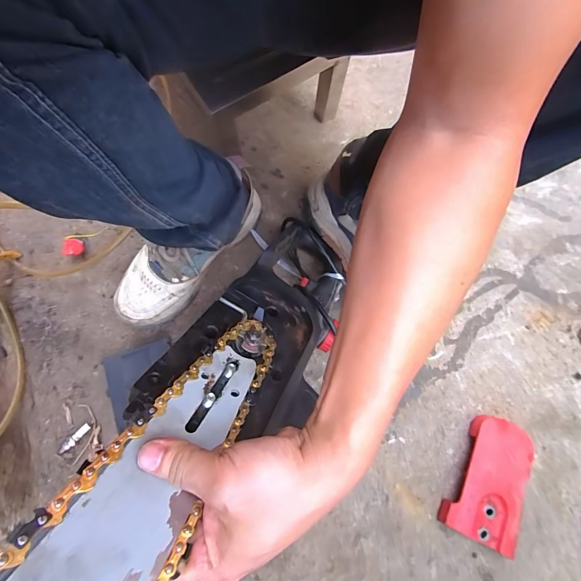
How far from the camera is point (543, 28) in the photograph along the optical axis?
14.0 centimetres

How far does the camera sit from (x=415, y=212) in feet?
0.644

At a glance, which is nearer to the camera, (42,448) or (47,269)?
(42,448)

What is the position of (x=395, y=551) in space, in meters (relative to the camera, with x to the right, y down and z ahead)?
(0.148, 0.368, 0.463)

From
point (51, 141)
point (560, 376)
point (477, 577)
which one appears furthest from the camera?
point (560, 376)

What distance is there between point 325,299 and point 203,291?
21.2 cm

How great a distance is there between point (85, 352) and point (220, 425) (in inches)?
15.20

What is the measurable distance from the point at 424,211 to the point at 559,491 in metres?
0.571

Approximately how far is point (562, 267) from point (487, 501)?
40.0 centimetres

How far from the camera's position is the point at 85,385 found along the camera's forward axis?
505 millimetres

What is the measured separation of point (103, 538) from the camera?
17.5cm

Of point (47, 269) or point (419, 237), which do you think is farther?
point (47, 269)

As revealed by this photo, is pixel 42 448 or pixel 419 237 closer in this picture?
pixel 419 237

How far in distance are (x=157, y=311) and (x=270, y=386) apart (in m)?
0.260

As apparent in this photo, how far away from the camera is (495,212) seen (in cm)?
19.5

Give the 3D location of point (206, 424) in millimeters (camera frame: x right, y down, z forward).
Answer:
(-61, 97, 238)

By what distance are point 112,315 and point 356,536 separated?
495 millimetres

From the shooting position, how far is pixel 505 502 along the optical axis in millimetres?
458

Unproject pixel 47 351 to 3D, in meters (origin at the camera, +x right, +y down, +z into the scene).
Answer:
(-0.380, 0.096, 0.514)

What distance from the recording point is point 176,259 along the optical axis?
450 mm

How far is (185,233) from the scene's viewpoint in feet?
1.253

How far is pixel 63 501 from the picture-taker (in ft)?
0.583

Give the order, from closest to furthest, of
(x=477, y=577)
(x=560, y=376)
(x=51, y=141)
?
(x=51, y=141) → (x=477, y=577) → (x=560, y=376)
